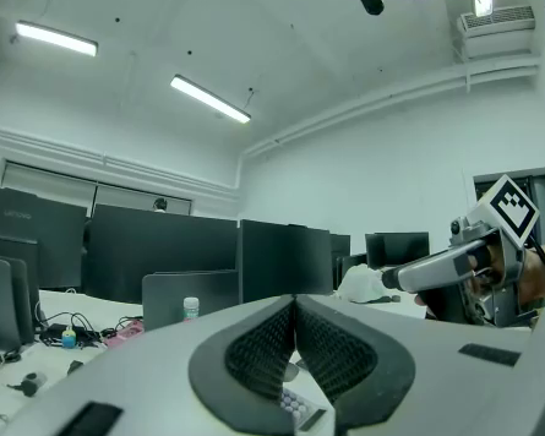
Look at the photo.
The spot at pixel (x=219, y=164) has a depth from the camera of three hundred sixty-nine centimetres.
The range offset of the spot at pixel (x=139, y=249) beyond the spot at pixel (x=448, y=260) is fifty-four centimetres.
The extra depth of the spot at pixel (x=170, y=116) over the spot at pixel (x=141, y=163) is fifty centimetres.
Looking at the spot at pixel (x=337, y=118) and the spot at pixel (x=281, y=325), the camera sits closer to the spot at pixel (x=281, y=325).
